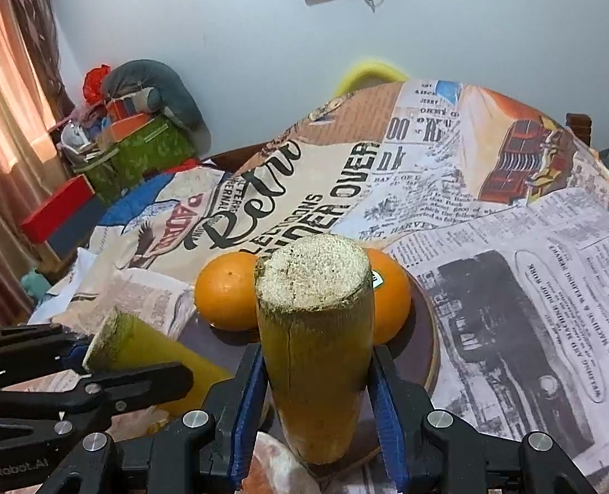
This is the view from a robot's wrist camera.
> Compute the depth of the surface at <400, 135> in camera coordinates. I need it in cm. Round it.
The depth is 49 centimetres.
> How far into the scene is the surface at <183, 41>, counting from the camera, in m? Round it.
Looks like 1.38 metres.
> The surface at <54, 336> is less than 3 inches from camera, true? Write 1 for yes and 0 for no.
0
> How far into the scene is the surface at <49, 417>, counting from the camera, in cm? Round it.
Its depth is about 9 centimetres.
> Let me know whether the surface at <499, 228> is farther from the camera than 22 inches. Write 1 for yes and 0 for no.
0
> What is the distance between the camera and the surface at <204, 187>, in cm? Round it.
The depth is 98 centimetres.
